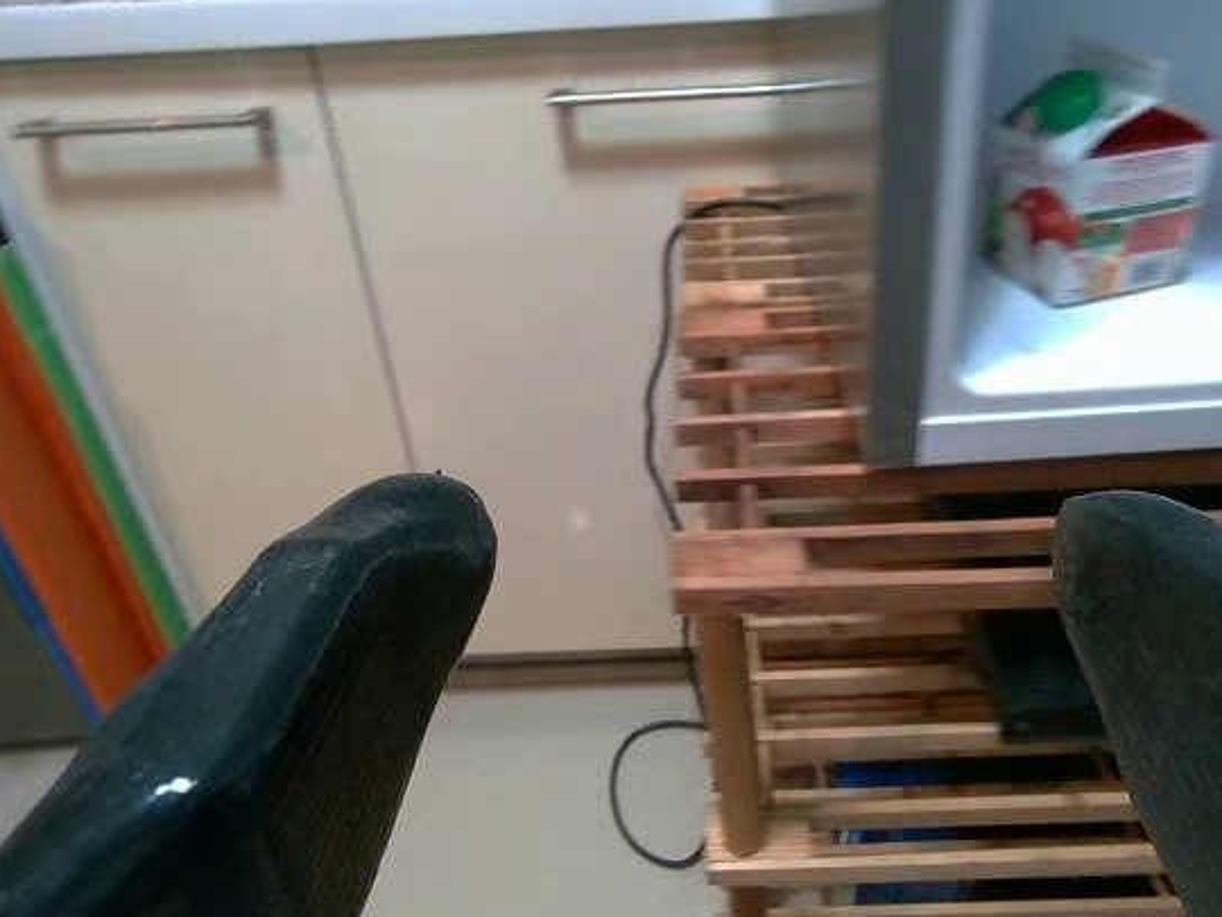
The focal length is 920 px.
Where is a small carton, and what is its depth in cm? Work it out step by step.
Pixel: (1100, 161)
Opposite edges: (1094, 300), (1110, 49)
Span in the image = √((1110 − 1094)² + (300 − 49)²) = 252 px
True span ≈ 11.2 cm
Depth = focal length × true span / span in the image = 920 × 11.2 / 252 = 40.9 cm
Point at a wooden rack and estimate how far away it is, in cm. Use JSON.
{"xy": [838, 578], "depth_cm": 34.5}
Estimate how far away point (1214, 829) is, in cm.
7.4
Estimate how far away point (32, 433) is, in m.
0.863
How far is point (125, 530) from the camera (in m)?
0.957
